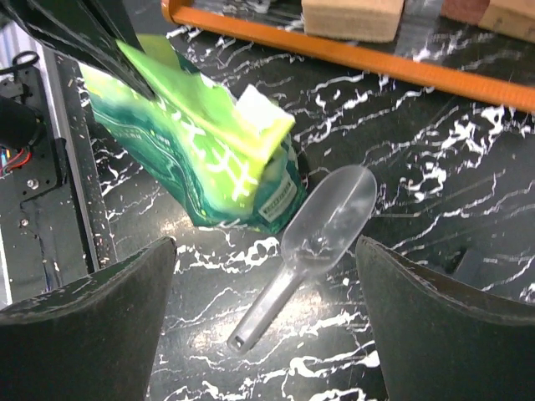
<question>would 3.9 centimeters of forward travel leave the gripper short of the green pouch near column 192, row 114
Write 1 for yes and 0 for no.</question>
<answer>1</answer>
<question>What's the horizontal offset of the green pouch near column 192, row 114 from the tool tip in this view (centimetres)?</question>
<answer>left: 4.2 centimeters</answer>
